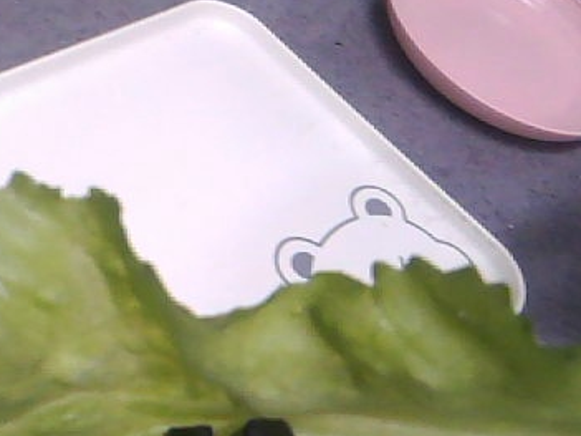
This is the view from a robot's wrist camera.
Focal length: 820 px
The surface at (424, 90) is 0.0 centimetres above the counter.
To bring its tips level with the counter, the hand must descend 20.8 centimetres.
